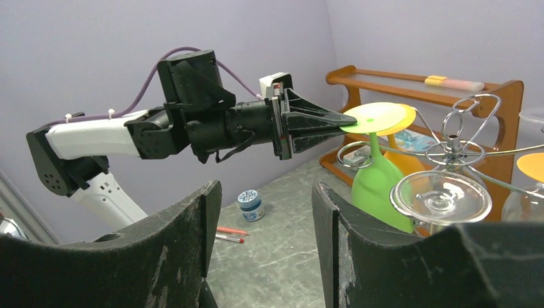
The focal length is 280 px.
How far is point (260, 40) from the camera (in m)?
0.854
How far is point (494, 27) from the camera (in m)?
0.569
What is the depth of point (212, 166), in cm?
88.1
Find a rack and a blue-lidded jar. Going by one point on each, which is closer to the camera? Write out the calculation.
Rack: pixel (405, 86), depth ≈ 63.6 cm
Blue-lidded jar: pixel (250, 203), depth ≈ 79.2 cm
Compare the depths: 63.6 < 79.2
Closer: rack
